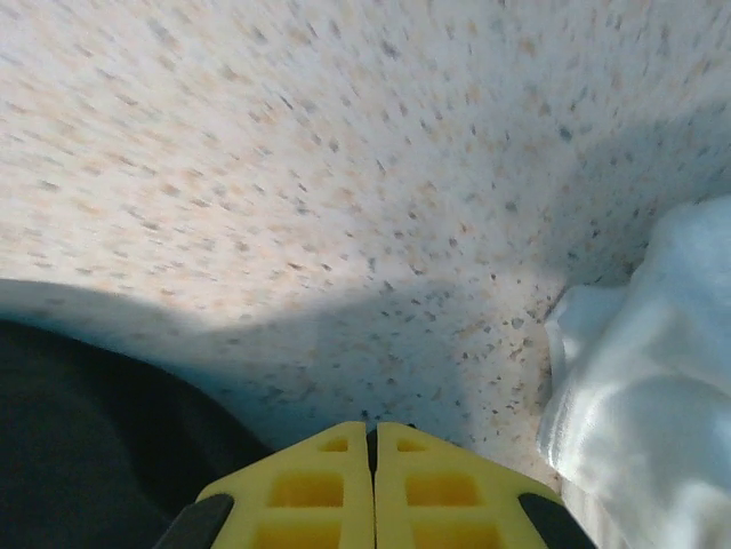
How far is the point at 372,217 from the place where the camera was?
137 mm

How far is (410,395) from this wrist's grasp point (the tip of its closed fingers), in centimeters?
4.9

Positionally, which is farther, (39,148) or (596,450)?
(39,148)

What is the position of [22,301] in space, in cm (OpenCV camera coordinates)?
(-11.5, 0.7, 14.7)

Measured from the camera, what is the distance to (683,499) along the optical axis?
94 mm

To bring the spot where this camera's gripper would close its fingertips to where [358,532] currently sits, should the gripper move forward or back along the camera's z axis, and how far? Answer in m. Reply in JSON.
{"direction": "back", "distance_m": 0.038}

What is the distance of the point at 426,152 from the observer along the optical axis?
134mm

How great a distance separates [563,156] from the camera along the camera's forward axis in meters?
0.13

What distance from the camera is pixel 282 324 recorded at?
14.2 centimetres

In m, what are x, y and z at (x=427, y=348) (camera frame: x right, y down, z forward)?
(0.019, 0.021, 0.139)

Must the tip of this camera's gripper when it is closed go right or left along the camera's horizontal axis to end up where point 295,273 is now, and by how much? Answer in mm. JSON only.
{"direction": "left", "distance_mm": 24}

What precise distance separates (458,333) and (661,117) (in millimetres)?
86

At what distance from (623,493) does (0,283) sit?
0.19 m

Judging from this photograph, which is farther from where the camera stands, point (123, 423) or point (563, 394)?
point (123, 423)

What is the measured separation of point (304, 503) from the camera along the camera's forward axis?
0.07 m

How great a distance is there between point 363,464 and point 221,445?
87mm

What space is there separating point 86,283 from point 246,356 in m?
0.06

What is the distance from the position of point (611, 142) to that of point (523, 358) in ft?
0.23

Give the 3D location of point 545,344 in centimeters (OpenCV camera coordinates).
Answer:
(5.4, 2.0, 13.6)

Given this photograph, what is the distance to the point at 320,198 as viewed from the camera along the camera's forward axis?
0.14m

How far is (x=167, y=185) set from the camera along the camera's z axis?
14.1cm

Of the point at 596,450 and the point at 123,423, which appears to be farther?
the point at 123,423

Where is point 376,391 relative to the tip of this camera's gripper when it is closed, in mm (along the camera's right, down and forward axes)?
(1, 1, 48)

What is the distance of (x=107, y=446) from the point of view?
0.482 feet

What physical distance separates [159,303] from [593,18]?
0.516 feet
